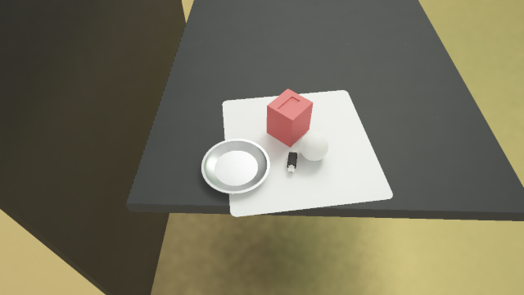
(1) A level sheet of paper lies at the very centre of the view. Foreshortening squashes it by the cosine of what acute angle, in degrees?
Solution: 40°
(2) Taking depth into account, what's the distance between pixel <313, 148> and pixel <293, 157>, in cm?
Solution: 5 cm
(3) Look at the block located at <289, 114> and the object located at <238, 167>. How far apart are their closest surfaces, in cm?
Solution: 5 cm
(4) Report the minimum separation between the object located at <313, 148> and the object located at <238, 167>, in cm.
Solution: 6 cm
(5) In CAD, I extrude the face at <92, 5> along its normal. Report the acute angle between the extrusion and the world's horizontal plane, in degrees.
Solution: 0°
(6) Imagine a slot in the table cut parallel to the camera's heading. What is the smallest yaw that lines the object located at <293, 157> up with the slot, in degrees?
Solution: 9°
